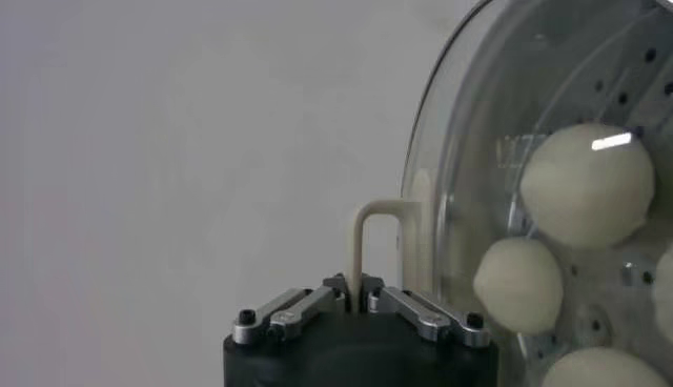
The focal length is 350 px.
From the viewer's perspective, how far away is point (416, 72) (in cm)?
52.9

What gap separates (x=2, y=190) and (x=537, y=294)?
2.304ft

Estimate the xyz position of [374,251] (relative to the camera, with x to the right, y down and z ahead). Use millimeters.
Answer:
(55, 85, 519)

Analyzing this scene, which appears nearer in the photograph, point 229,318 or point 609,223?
point 609,223

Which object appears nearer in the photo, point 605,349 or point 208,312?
point 605,349

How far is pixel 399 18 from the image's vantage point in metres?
0.535

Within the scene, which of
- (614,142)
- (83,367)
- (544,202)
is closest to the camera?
(614,142)

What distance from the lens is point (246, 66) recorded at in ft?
1.728

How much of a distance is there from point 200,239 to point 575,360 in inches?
18.67

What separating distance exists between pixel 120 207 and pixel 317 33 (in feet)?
1.311

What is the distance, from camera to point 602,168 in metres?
0.186

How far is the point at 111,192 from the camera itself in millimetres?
518

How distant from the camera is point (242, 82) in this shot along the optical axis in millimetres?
525

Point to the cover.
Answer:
(473, 137)

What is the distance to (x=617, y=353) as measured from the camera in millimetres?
190

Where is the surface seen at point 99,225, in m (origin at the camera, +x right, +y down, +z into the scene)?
(-0.360, 0.046, 0.516)

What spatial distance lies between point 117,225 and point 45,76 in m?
0.252

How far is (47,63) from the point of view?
521mm
